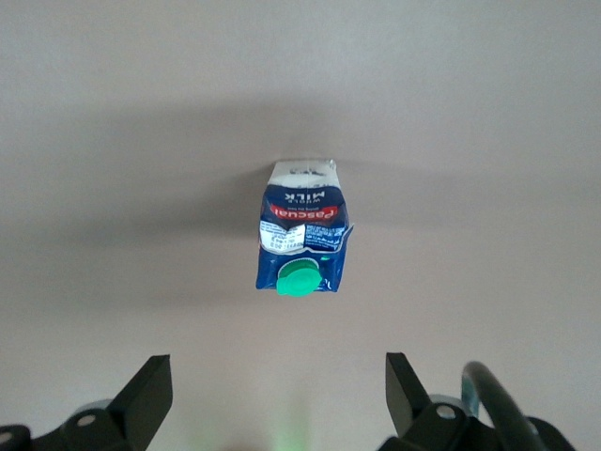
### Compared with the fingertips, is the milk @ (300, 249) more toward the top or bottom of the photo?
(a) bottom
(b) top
(b)

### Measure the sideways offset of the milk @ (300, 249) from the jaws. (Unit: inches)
right 0.4 inches

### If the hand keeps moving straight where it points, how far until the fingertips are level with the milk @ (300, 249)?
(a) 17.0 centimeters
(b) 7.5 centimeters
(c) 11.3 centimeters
(c)

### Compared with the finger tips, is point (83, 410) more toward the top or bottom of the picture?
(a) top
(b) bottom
(b)

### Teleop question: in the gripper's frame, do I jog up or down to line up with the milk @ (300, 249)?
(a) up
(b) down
(a)

